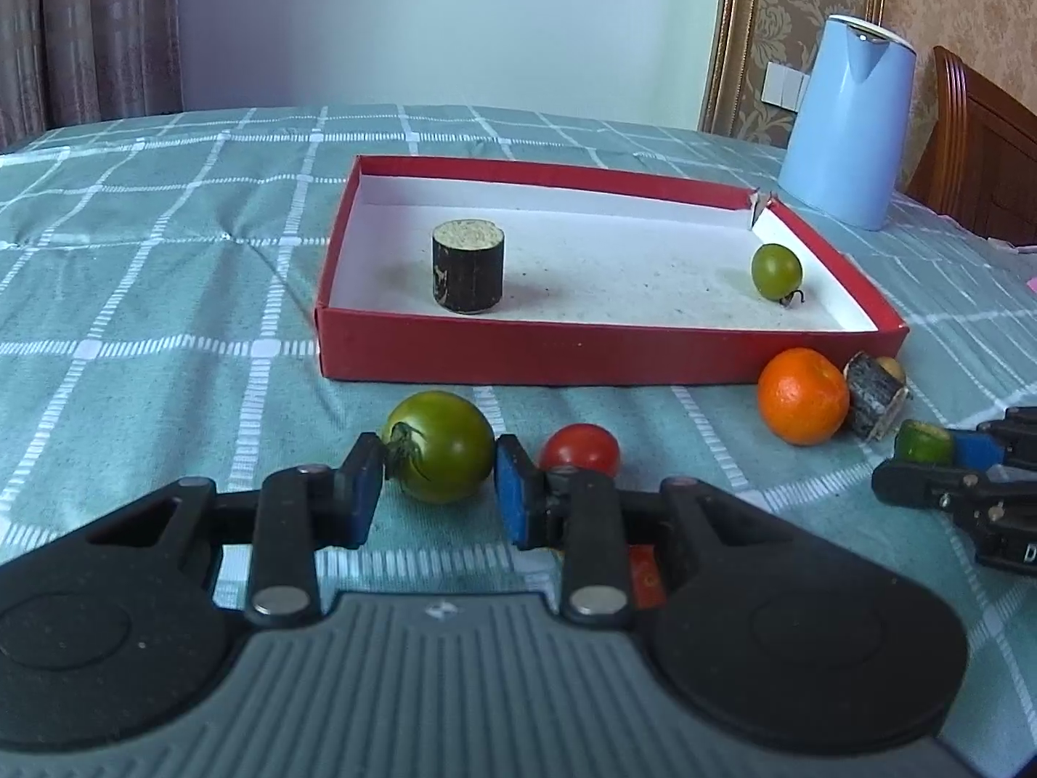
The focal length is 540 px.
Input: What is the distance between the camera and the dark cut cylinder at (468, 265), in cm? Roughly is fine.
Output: around 25 cm
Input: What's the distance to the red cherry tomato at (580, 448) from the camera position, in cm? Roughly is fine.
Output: around 17 cm
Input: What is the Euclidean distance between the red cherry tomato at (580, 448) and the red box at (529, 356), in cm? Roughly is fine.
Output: around 5 cm
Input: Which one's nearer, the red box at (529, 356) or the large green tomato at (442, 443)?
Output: the large green tomato
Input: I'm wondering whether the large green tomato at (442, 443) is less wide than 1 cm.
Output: nope
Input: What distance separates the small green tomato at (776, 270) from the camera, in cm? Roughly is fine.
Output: around 29 cm
